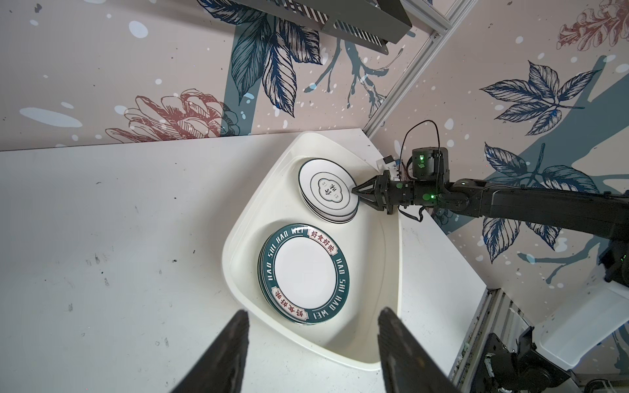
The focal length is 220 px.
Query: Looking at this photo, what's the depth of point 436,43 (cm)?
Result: 74 cm
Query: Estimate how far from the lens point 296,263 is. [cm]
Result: 44 cm
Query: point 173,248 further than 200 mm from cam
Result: yep
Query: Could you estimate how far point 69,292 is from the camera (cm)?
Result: 29 cm
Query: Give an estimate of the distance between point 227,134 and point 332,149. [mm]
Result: 287 mm
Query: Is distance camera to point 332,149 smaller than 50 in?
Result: yep
